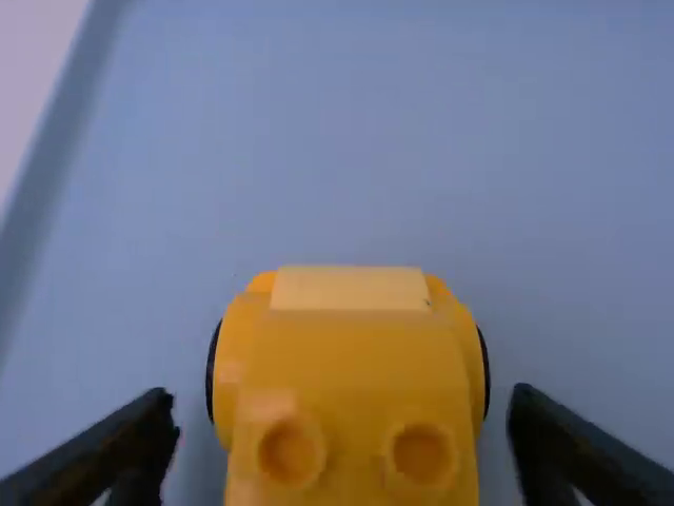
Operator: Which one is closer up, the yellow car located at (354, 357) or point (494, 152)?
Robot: The yellow car located at (354, 357).
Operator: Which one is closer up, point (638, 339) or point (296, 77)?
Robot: Point (638, 339).
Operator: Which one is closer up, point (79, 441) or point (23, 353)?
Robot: Point (79, 441).
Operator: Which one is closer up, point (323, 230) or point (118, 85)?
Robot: Point (323, 230).
